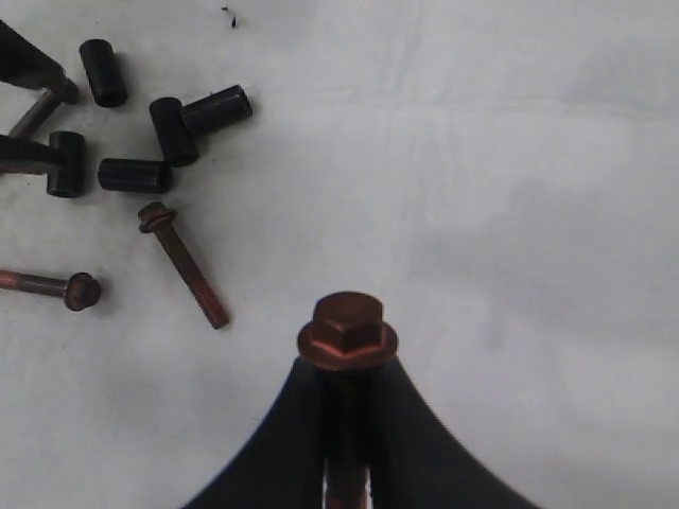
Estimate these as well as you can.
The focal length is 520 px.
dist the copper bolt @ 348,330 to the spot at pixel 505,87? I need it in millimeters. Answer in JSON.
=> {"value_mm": 218}
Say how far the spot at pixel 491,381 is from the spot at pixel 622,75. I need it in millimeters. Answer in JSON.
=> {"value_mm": 164}
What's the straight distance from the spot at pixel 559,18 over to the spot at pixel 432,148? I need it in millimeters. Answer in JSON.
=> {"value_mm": 93}
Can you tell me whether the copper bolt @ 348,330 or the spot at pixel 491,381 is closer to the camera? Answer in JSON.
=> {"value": "copper bolt @ 348,330"}
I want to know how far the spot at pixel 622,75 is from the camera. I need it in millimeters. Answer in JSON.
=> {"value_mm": 262}
